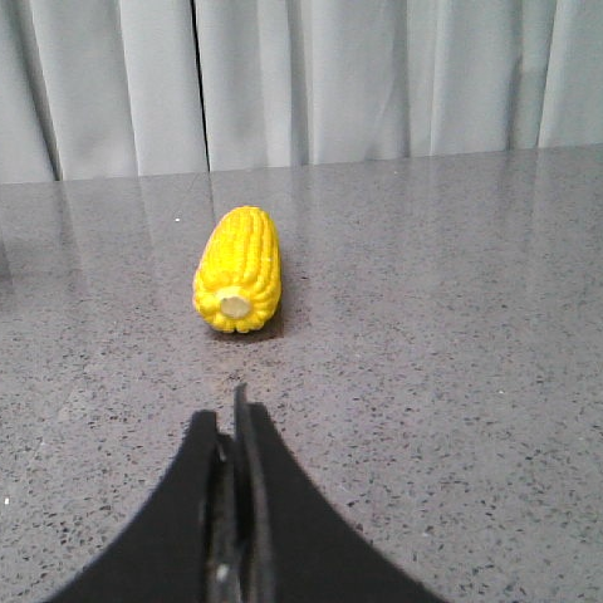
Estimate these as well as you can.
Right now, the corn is 9 in from the gripper tips.
